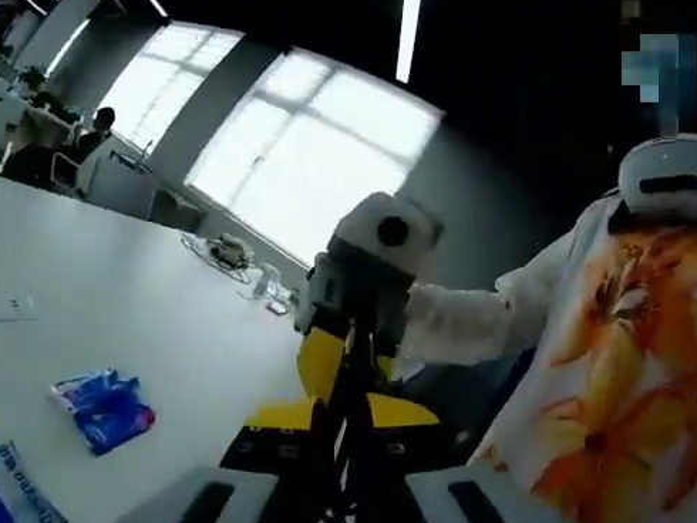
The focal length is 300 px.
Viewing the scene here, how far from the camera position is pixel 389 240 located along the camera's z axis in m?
0.23

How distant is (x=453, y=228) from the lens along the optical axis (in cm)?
226.5

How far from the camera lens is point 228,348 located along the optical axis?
0.67 m

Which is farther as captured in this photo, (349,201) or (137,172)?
(349,201)

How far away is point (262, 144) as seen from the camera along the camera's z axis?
250.7 cm

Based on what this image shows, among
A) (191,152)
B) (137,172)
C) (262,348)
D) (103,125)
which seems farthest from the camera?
(191,152)

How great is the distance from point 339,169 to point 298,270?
906 mm

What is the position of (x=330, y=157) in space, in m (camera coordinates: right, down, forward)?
(-0.149, -0.892, 2.455)

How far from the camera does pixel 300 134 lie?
2.49 m

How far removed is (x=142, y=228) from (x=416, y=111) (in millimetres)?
2367

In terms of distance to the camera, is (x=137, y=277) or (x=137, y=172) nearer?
(x=137, y=277)

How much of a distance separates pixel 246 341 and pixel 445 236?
186.0 centimetres

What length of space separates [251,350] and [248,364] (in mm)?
85

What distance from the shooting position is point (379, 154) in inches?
95.47

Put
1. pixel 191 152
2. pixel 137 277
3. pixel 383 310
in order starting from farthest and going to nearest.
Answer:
pixel 191 152 > pixel 137 277 > pixel 383 310

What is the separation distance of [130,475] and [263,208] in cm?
242.4

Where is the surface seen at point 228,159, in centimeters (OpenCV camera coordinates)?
(-110.9, -94.5, 251.4)

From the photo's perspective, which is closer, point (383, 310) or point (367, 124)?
point (383, 310)

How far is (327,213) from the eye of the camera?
2424 mm

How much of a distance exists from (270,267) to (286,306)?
14.36 inches

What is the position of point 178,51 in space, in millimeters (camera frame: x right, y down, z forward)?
(-2131, -2665, 2645)

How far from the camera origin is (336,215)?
2.42 meters

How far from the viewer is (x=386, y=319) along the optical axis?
8.38 inches
